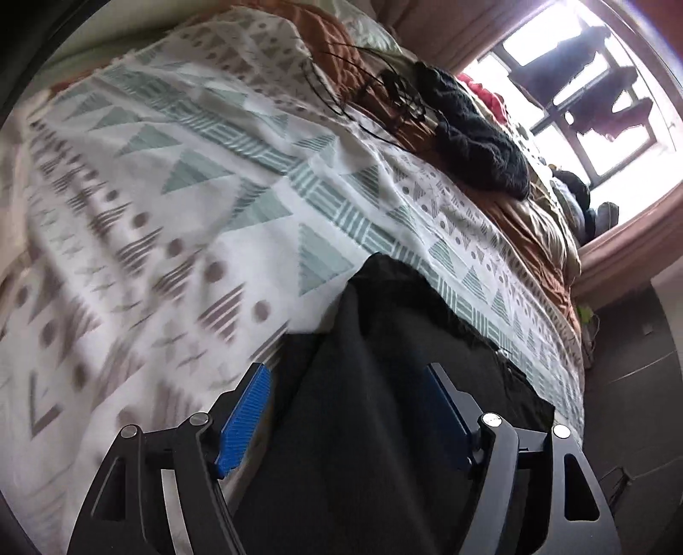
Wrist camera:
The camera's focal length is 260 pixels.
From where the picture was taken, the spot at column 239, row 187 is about 22.0 cm away.
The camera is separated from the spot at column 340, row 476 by 14.5 cm.
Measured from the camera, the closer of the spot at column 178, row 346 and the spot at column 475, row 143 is the spot at column 178, row 346.
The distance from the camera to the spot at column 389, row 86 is 47.3 cm.
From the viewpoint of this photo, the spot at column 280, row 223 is 23.0 cm away.
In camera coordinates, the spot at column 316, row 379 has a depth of 17.5 cm.
